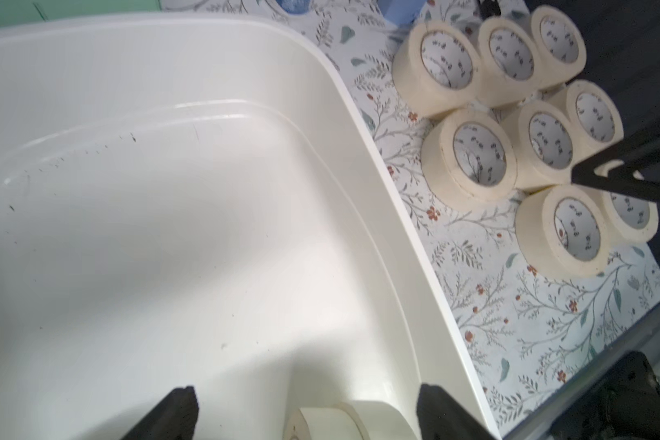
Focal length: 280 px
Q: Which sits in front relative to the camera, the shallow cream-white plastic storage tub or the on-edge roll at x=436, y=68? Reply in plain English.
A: The shallow cream-white plastic storage tub is closer to the camera.
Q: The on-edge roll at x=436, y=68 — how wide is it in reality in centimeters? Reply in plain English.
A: The on-edge roll at x=436, y=68: about 12 cm.
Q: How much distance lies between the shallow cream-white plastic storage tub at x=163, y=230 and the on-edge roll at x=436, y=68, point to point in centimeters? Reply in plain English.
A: Just about 39 cm.
